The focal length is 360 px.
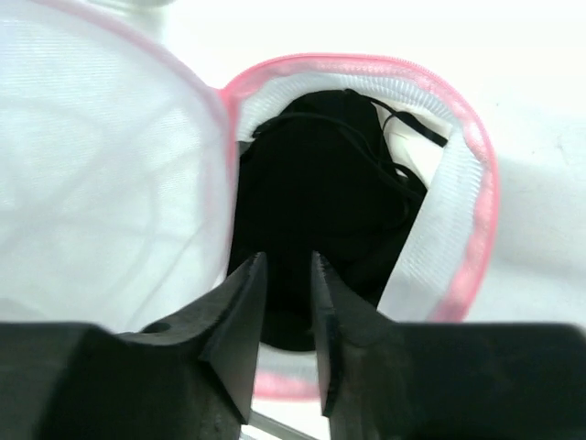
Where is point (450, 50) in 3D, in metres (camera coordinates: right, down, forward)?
(0.116, -0.130, 0.277)

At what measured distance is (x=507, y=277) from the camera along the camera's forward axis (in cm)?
27.1

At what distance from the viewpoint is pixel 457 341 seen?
1.29 inches

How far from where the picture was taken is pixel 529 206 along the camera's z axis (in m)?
0.265

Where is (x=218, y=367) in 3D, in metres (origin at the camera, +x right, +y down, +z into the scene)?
(-0.017, 0.030, 0.072)

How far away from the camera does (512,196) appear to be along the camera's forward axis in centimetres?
26.8

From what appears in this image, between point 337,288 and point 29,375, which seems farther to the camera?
point 337,288

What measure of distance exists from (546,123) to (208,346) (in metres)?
0.290

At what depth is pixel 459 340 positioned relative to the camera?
0.108 feet

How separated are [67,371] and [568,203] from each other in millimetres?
311

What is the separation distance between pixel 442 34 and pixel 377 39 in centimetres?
5.0

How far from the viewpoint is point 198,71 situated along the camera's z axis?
354 mm

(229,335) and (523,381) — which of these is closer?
(523,381)

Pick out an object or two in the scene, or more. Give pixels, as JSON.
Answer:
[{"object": "black bra", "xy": [320, 183]}]

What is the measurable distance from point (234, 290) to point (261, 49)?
0.947 ft

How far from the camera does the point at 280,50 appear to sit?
1.062 feet

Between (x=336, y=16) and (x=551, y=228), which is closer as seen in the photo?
(x=551, y=228)

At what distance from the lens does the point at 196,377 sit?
59mm
